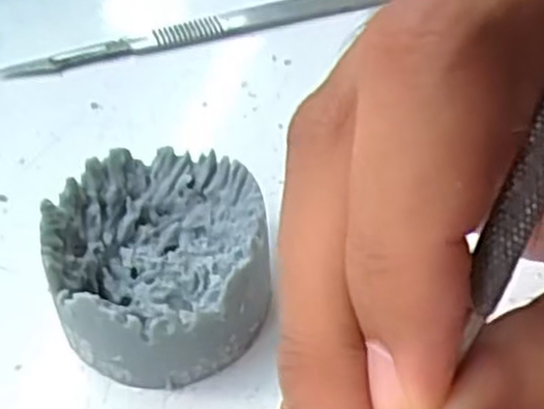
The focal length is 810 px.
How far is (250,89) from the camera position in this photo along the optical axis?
0.255 metres

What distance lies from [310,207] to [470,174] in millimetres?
23

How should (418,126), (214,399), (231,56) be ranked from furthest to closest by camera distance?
(231,56) > (214,399) > (418,126)

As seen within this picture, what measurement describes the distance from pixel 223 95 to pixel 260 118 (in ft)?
0.052

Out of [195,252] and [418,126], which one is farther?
[195,252]

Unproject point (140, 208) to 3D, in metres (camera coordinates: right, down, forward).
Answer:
(-0.032, 0.001, 0.200)

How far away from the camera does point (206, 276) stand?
194 mm

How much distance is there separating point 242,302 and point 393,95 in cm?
10.2

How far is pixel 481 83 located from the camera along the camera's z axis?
8.2 cm

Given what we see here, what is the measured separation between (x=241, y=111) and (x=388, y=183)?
0.171 meters

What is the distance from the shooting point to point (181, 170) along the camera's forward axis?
201 millimetres

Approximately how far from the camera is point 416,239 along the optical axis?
8.4 centimetres

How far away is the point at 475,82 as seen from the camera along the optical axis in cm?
8.2

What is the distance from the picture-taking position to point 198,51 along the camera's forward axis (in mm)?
273

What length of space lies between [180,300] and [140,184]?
31mm

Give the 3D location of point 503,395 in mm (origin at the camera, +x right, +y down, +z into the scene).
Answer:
(26, 22, 92)

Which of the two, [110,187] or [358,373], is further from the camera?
[110,187]

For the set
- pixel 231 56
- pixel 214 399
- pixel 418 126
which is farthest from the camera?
pixel 231 56

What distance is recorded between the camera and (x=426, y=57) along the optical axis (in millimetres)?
82

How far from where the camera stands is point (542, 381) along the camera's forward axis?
0.094 metres

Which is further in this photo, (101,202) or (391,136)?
(101,202)

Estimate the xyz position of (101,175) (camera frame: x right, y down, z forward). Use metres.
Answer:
(-0.041, -0.007, 0.198)

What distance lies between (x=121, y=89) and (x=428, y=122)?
19.0 cm
